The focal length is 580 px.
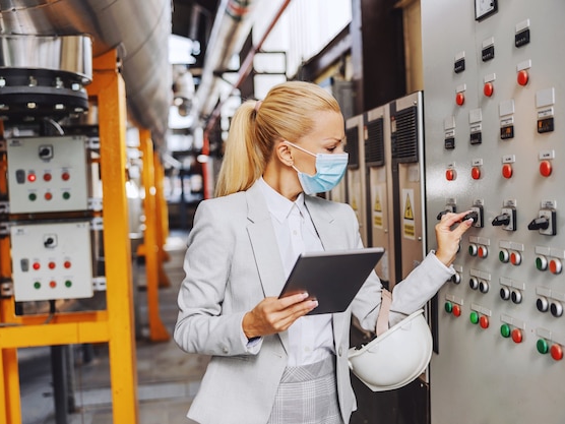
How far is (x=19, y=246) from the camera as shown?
3.27 metres

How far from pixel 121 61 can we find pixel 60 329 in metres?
1.56

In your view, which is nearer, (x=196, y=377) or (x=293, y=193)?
(x=293, y=193)

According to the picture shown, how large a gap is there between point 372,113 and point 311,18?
354 cm

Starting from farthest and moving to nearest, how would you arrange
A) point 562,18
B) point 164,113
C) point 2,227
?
point 164,113
point 2,227
point 562,18

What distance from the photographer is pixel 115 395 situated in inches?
134

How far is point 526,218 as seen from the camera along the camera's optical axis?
185cm

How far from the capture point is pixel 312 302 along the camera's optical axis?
147cm

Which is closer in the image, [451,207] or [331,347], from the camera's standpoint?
[331,347]

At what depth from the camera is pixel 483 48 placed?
2.07 metres

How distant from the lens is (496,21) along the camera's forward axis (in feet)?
6.57

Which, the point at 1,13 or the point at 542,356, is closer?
the point at 542,356

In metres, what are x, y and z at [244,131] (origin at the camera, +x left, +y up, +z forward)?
(0.12, 0.25, 1.81)

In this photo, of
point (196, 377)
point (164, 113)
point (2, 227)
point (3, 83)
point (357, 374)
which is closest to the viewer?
point (357, 374)

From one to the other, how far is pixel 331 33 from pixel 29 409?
14.1 ft

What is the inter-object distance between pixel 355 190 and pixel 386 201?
0.62 m

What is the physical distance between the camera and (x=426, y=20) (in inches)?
98.7

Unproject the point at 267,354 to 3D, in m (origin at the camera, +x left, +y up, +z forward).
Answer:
(0.04, -0.41, 1.69)

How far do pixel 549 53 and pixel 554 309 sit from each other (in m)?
0.75

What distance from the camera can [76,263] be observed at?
10.9 feet

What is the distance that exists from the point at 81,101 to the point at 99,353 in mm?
4371

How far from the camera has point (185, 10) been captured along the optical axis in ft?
54.2

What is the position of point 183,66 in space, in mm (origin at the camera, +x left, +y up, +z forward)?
(1658, 2431, 9760)
